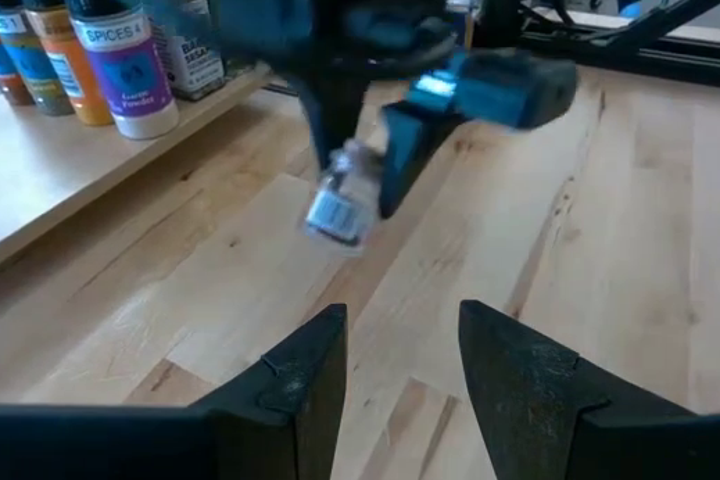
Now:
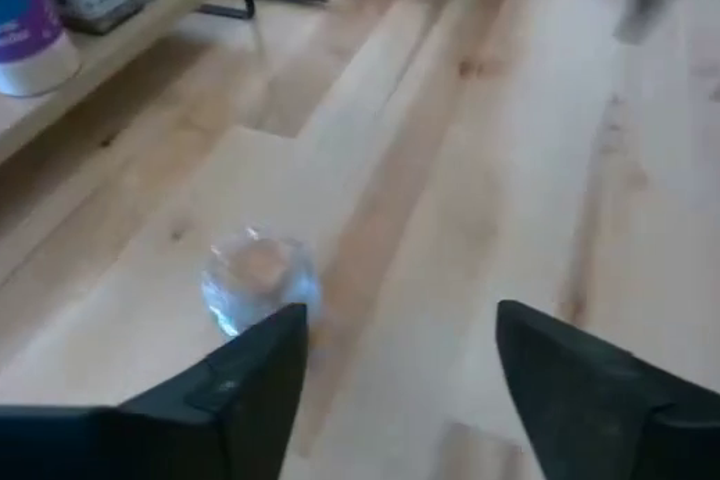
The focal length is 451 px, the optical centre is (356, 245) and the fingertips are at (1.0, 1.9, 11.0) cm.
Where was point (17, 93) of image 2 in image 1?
[134, 137]
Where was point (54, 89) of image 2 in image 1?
[160, 136]
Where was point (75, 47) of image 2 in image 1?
[177, 109]
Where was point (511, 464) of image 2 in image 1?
[449, 409]
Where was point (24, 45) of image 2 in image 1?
[148, 106]
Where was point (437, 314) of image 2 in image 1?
[411, 311]
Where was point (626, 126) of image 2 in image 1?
[574, 197]
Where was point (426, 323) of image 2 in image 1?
[403, 317]
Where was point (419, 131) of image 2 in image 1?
[418, 188]
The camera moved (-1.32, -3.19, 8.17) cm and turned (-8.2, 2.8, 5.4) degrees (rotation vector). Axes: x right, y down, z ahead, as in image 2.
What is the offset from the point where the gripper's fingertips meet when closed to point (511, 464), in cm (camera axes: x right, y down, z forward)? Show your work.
Match in image 1: (449, 409)
Lens distortion: small
With the camera's turn undone = (449, 409) rotated by (8.2, -2.8, -5.4) degrees = (434, 330)
Shift in y = 330 − 464 = -134 px
Pixels from centre = 330 − 245 = 85 px
Depth = (focal length × move down − pixels from centre × move ahead) ÷ shift = (451 × (-3.19) − 85 × 8.17) ÷ (-134) = (-1438.69 − 694.45) ÷ (-134) = -2133.14 ÷ (-134) = 15.9 cm
Right of the camera = (x − centre x) × depth ÷ focal length = (511 − 356) × 15.9 ÷ 451 = 5.5 cm
Down from the camera = (y − centre y) × depth ÷ focal length = (464 − 245) × 15.9 ÷ 451 = 7.7 cm
Offset = (right, down, depth) − fingertips = (5.5, 7.7, 15.9) − (1.0, 1.9, 11.0) = (4.5, 5.8, 4.9) cm
Between the fingers? no
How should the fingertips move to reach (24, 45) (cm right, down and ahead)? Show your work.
Match in image 1: (148, 106)
Lens distortion: small
With the camera's turn undone = (148, 106) rotated by (8.2, -2.8, -5.4) degrees = (92, 50)
Shift in x = 92 − 24 = 68 px
Pixels from centre = 92 − 356 = -264 px
Depth = (focal length × move right − pixels from centre × move ahead) ÷ shift = (451 × (-1.32) − (-264) × 8.17) ÷ 68 = (-595.32 − (-2156.88)) ÷ 68 = 1561.56 ÷ 68 = 23.0 cm
Right of the camera ≈ -17.2 cm
Down from the camera ≈ -10.3 cm
Offset = (right, down, depth) − fingertips = (-17.2, -10.3, 23.0) − (1.0, 1.9, 11.0) = (-18.2, -12.2, 12.0) cm
Between the fingers? no
